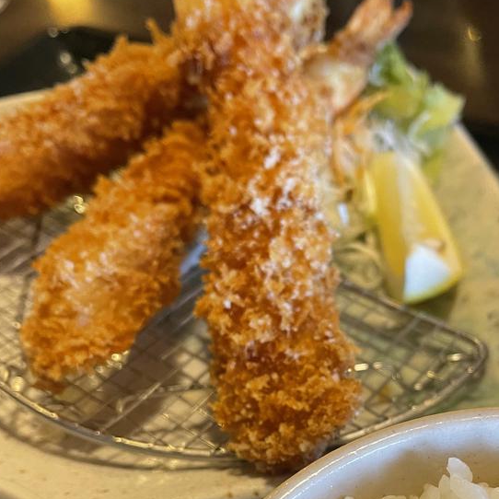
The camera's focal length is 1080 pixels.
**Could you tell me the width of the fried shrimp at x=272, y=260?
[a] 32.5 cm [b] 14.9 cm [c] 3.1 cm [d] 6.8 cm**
c

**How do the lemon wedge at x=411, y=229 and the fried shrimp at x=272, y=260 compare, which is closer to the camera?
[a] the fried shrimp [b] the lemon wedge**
a

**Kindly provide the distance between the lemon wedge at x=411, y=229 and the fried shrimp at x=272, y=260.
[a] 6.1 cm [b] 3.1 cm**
a

